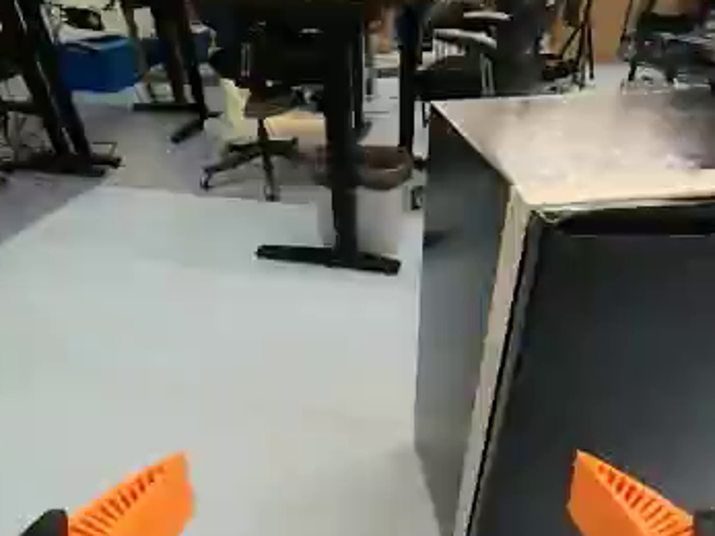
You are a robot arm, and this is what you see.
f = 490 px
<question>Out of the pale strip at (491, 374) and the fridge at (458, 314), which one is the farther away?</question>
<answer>Farther: the fridge</answer>
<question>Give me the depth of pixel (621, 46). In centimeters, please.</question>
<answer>Somewhere near 476.1 cm.</answer>
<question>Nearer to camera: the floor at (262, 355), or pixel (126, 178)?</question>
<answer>The floor at (262, 355) is closer.</answer>
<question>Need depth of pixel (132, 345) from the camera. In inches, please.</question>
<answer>That's 60.6 in.</answer>
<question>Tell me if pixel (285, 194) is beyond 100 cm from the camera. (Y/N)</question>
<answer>Y</answer>
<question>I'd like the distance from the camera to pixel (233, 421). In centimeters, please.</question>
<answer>I'd estimate 124.6 cm.</answer>
